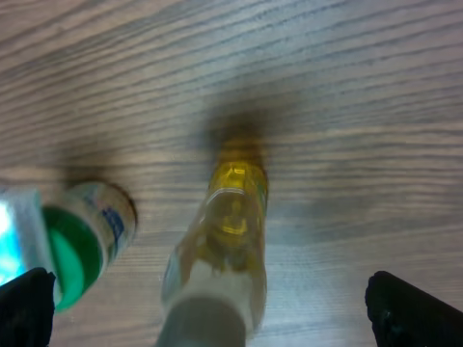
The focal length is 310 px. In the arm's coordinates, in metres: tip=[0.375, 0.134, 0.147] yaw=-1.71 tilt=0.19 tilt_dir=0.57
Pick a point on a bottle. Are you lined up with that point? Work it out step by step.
Bottle: at (213, 295)
Where the gripper would land: (235, 199)
Error right in the image: about -0.003 m
Error up in the image: about -0.013 m
Image right, in the arm's axes = (cos(yaw), sin(yaw)) = (cos(-1.71), sin(-1.71)) = (-0.139, -0.990)
Image up, in the arm's axes = (-sin(yaw), cos(yaw)) = (0.990, -0.139)
Move = error right * image right + error up * image up = -0.003 * (-0.139, -0.990) + (-0.013) * (0.990, -0.139) = (-0.012, 0.005) m
Target = tip + move = (0.375, 0.134) + (-0.012, 0.005) = (0.363, 0.139) m
Length of the move = sqrt((-0.012)^2 + 0.005^2) = 0.013 m
Lined up (within 0.02 m)? 0.013 < 0.02, so yes
